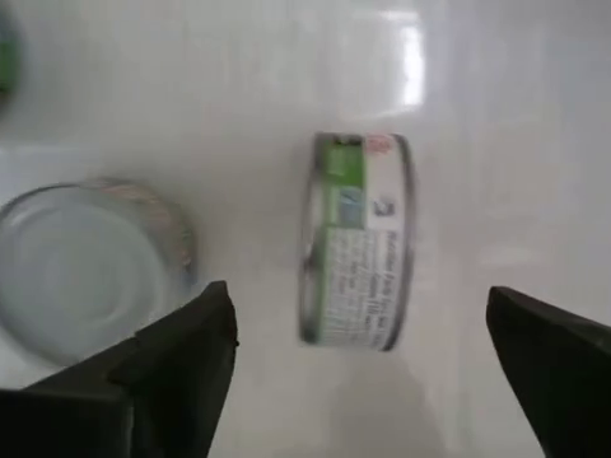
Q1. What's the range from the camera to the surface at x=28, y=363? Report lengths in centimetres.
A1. 22.2 cm

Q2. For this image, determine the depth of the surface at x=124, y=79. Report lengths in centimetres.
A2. 19.5 cm

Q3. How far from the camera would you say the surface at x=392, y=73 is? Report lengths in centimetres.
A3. 19.2 cm

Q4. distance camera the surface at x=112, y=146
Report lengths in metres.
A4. 0.200 m

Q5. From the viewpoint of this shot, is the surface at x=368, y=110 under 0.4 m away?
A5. yes

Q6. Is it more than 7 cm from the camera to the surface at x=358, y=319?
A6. yes

